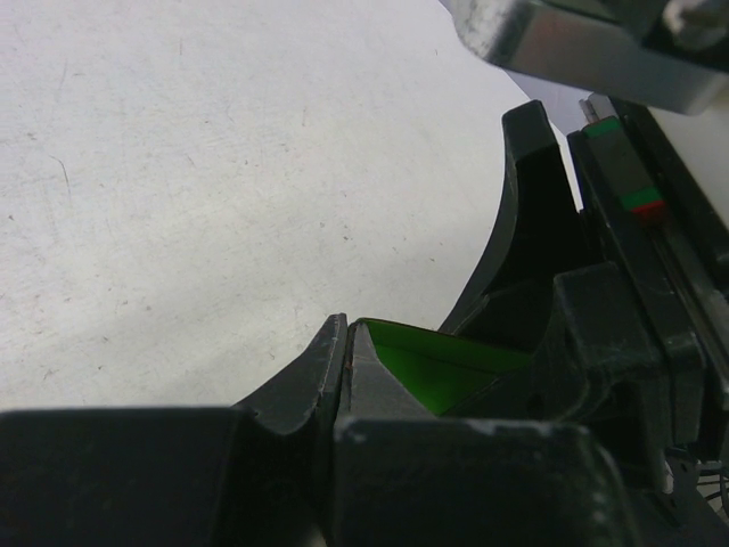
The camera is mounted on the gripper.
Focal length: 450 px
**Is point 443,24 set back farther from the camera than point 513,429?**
Yes.

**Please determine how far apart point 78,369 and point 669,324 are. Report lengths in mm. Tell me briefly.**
About 208 millimetres, straight-line.

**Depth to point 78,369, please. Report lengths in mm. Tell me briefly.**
Roughly 187 millimetres from the viewpoint.

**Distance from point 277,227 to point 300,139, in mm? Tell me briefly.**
89 millimetres or so.

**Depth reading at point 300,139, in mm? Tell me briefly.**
That's 330 millimetres.

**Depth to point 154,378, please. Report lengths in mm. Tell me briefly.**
199 millimetres or so.

